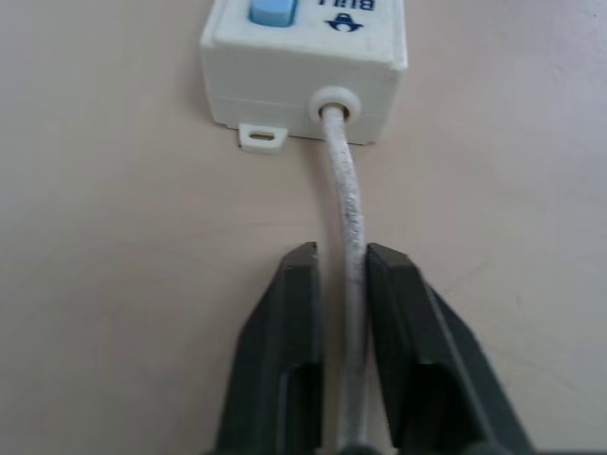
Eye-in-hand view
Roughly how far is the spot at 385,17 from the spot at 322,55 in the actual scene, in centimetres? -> 2.5
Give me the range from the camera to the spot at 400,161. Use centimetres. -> 12.4
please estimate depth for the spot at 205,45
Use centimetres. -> 10.1
